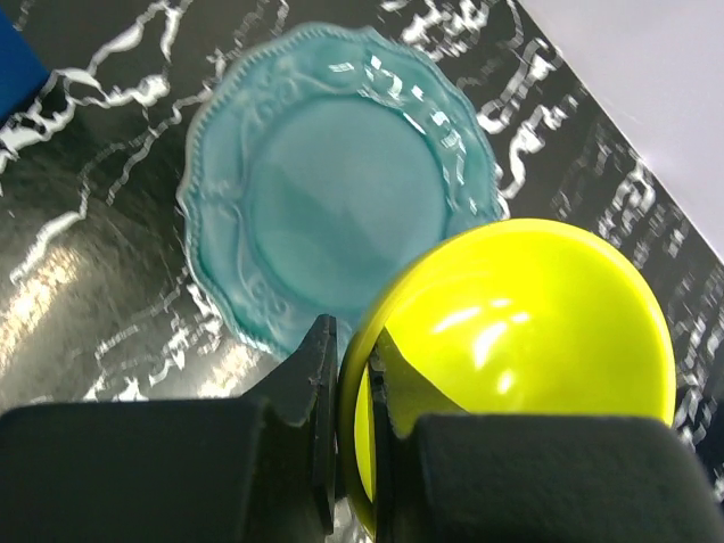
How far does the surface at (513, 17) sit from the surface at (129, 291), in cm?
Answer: 34.9 centimeters
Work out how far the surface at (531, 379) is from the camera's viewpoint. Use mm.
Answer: 164 millimeters
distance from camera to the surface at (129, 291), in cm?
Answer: 25.6 centimeters
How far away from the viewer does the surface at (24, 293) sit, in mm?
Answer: 236 millimeters
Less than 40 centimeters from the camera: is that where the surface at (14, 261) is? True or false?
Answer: True
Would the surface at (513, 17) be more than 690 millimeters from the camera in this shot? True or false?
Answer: False
